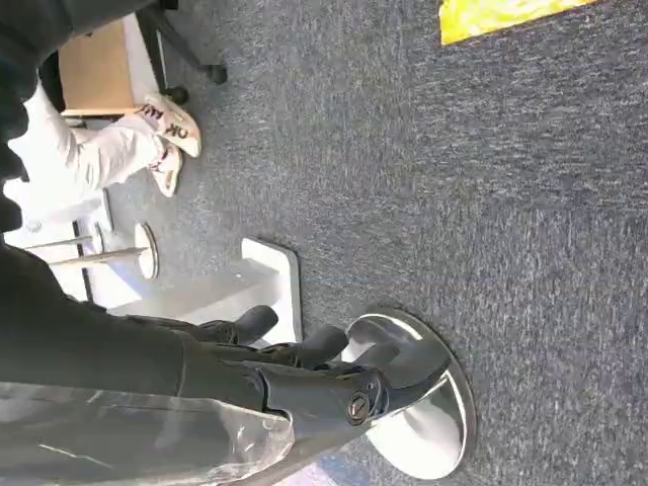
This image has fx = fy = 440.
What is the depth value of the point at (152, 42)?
Roughly 1705 mm.
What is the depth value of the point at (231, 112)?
Roughly 1416 mm.
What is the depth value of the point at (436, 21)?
Roughly 735 mm.
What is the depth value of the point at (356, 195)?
Roughly 983 mm.
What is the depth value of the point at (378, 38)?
Roughly 846 mm.
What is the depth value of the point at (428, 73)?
Roughly 768 mm.
